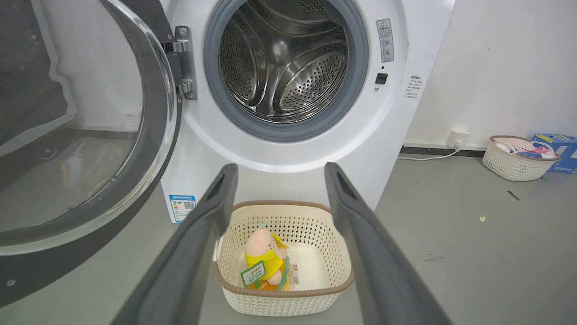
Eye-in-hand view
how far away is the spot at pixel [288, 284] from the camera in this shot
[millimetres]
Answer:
525 mm.
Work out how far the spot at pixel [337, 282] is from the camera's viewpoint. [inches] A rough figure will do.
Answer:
20 in.
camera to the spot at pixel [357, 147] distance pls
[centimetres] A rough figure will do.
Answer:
54 cm.
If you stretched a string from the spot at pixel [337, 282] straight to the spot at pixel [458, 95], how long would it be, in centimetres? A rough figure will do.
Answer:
108 cm.
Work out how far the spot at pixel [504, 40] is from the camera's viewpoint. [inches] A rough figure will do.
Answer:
36 in.
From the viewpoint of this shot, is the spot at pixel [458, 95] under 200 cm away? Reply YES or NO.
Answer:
YES.
